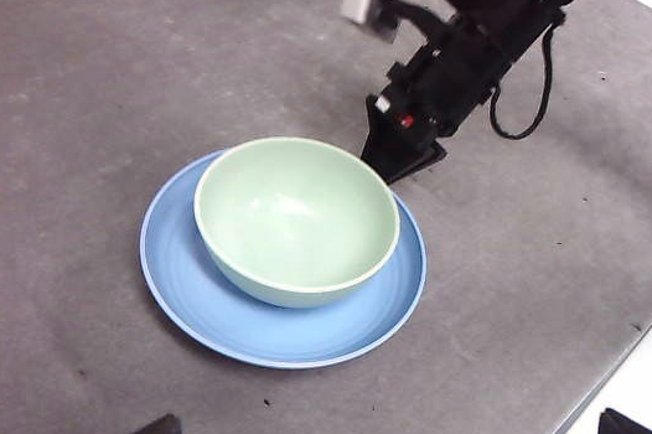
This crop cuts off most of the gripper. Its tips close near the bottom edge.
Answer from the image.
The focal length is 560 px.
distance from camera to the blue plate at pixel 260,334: 16.2 inches.
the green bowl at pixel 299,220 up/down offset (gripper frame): 1.4 inches down.
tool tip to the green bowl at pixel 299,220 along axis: 13.7 inches.
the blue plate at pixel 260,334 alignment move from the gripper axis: 3.8 inches left / 4.0 inches down.
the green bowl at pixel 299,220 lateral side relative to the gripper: Left.
